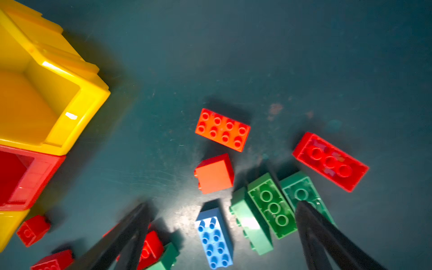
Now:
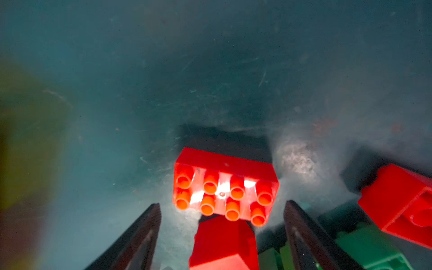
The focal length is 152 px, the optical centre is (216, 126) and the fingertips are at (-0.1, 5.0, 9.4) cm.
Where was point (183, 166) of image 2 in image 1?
[205, 111]
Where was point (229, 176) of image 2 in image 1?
[227, 120]
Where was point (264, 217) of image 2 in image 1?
[241, 143]
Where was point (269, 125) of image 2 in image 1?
[251, 103]
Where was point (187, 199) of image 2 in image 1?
[204, 127]
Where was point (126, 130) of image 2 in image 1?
[178, 94]
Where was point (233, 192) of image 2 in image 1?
[227, 125]
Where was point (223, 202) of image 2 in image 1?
[221, 132]
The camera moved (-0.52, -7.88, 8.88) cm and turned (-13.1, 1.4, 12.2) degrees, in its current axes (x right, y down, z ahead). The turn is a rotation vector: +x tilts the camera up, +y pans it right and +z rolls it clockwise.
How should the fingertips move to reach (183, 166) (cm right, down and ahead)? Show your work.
In image 1: (205, 111)
Lens distortion: small
With the camera's turn undone = (205, 111) rotated by (13.1, -1.4, -12.2) degrees = (194, 78)
Shift in y = 78 − 166 = -88 px
Pixels from centre = 78 − 126 = -48 px
Depth = (focal length × move down − pixels from centre × move ahead) / shift = (152 × (-7.88) − (-48) × 8.88) / (-88) = (-1197.76 − (-426.24)) / (-88) = -771.52 / (-88) = 8.8 cm
Right of the camera = (x − centre x) × depth / focal length = (183 − 216) × 8.8 / 152 = -1.9 cm
Down from the camera = (y − centre y) × depth / focal length = (166 − 126) × 8.8 / 152 = 2.3 cm
From the fingertips = (right, down, depth) − fingertips = (-1.9, 2.3, 8.8) − (-0.1, 5.0, 9.4) = (-1.8, -2.7, -0.6) cm
Would closing now pinch that exact spot? no
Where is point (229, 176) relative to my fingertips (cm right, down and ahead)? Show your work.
In image 1: (227, 120)
Lens distortion: small
With the camera's turn undone = (227, 120) rotated by (13.1, -1.4, -12.2) degrees = (218, 83)
Shift in y = 83 − 176 = -93 px
Pixels from centre = 83 − 126 = -43 px
Depth = (focal length × move down − pixels from centre × move ahead) / shift = (152 × (-7.88) − (-43) × 8.88) / (-93) = (-1197.76 − (-381.84)) / (-93) = -815.92 / (-93) = 8.8 cm
Right of the camera ≈ 0.8 cm
Down from the camera ≈ 2.7 cm
From the fingertips = (right, down, depth) − fingertips = (0.8, 2.7, 8.8) − (-0.1, 5.0, 9.4) = (0.9, -2.3, -0.6) cm
Would closing now pinch that exact spot? no
